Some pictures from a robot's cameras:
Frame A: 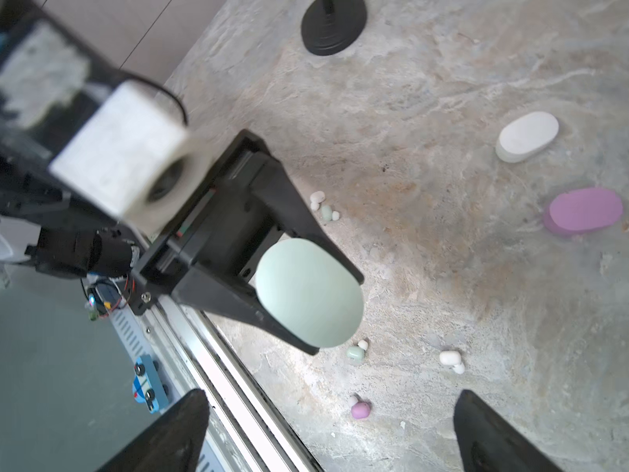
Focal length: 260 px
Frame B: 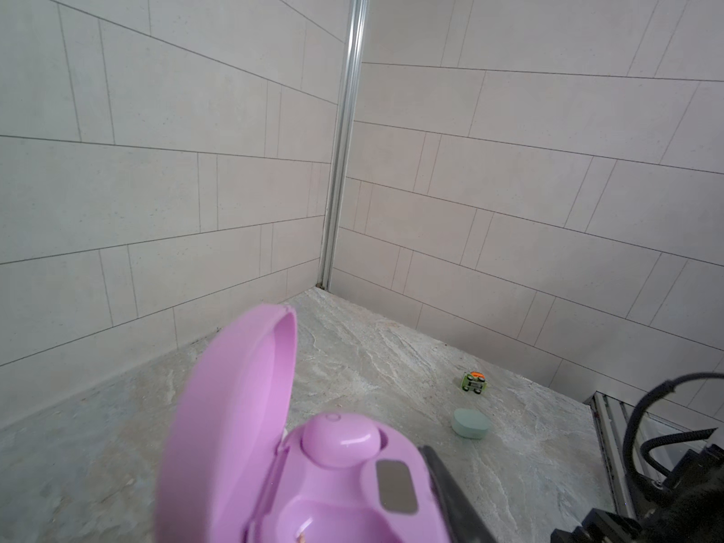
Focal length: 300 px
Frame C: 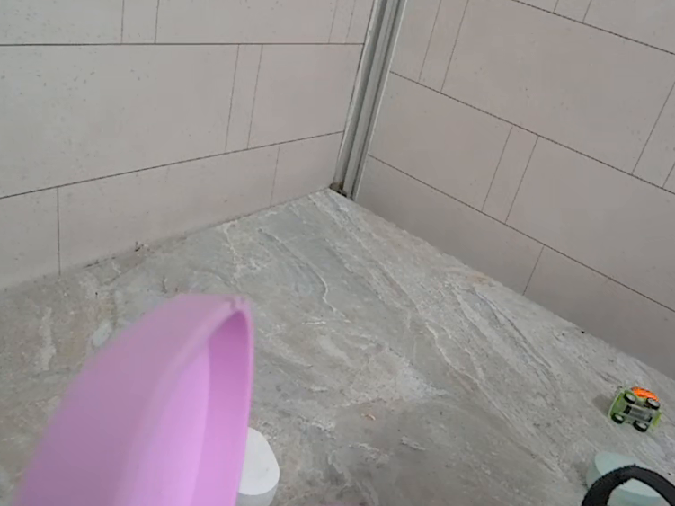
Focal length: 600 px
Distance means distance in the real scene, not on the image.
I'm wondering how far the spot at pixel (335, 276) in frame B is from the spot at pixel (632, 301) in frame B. 0.721 m or so.
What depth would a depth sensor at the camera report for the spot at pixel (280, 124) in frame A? About 0.461 m from the camera.
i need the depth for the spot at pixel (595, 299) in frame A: Around 0.252 m.
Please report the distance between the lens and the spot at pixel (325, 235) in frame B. Close to 0.923 m.
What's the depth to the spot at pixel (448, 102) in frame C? Close to 0.847 m.
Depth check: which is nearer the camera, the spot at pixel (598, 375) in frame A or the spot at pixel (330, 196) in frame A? The spot at pixel (598, 375) in frame A is nearer.
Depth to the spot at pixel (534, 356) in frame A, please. Its depth is about 0.256 m.
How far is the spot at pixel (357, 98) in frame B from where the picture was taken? 0.803 m, roughly.
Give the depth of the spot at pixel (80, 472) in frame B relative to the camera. 0.332 m, roughly.
